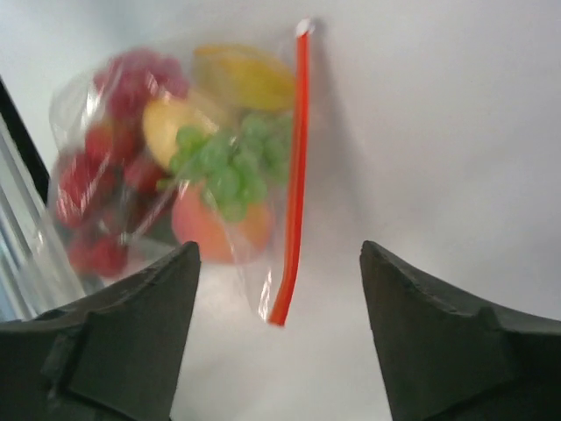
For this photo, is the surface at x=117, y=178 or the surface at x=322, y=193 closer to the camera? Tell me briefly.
Pretty sure it's the surface at x=117, y=178.
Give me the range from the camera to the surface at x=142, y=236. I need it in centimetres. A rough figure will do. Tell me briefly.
I'd say 26 centimetres.
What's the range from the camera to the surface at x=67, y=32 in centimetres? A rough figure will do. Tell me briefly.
Approximately 38 centimetres.
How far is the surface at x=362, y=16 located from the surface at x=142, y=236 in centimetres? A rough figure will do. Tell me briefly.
Around 27 centimetres.
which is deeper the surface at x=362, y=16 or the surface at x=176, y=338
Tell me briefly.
The surface at x=362, y=16 is farther.
